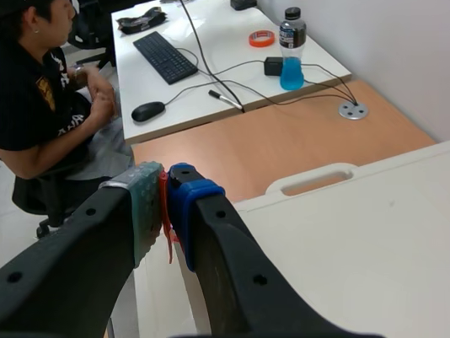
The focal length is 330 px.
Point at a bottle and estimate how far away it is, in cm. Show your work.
Pixel: (292, 34)
Endpoints: (293, 8), (293, 89)
Span in the image = 89 - 8 = 81 px
Physical span ~ 22.2 cm
Distance from the camera = focal length * physical span / span in the image = 330 * 22.2 / 81 = 90.4 cm
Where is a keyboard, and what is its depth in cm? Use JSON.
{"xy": [165, 59], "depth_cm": 119.3}
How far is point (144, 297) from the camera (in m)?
0.392
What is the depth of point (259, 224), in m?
0.432
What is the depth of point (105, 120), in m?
1.105
